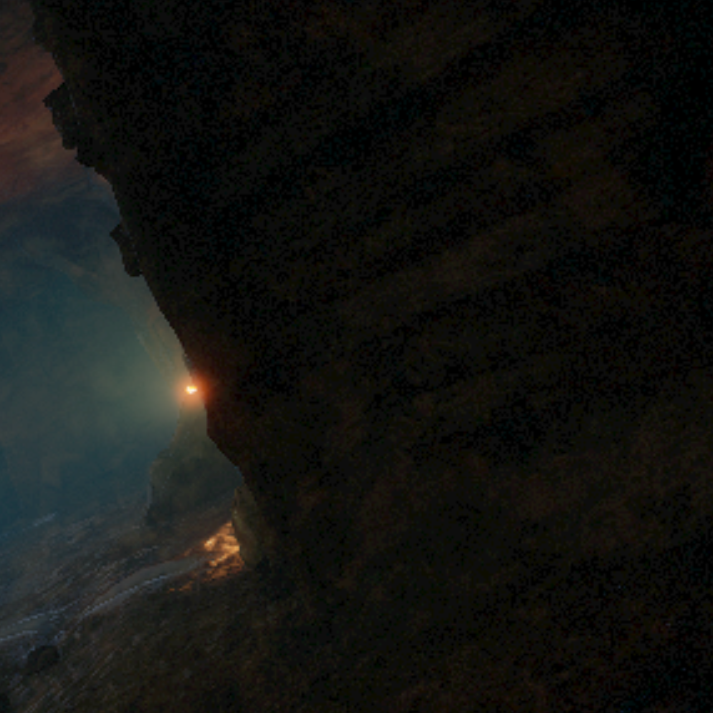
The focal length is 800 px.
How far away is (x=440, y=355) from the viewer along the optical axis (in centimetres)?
379

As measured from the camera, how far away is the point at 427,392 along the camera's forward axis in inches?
142

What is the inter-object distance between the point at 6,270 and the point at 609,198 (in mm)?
15136

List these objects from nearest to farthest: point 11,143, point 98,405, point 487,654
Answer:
1. point 487,654
2. point 11,143
3. point 98,405

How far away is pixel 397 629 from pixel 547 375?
4.30 ft

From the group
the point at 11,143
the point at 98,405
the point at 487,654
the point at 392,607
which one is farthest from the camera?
the point at 98,405

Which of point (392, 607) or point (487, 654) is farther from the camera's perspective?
point (392, 607)

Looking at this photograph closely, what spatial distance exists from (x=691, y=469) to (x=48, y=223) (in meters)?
13.4

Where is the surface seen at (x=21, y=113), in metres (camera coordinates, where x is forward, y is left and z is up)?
(9.65, 3.87, 2.69)

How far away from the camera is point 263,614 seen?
4473 mm

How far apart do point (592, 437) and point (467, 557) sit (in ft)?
2.53

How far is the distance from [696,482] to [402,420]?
1302mm

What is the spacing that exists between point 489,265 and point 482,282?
7 centimetres

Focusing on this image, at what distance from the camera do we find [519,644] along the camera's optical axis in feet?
10.3

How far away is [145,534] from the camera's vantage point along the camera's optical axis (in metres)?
8.83

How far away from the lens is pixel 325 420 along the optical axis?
3.92 meters

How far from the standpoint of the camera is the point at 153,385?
22742 millimetres

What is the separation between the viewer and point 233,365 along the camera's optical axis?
3743 mm

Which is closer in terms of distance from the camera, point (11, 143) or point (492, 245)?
point (492, 245)

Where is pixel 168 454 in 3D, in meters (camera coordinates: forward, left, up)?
(11.02, 2.63, -1.43)

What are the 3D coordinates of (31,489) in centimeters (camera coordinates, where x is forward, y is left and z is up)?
(1845, 781, -325)

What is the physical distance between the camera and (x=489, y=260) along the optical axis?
11.0ft

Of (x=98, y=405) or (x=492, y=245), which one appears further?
(x=98, y=405)
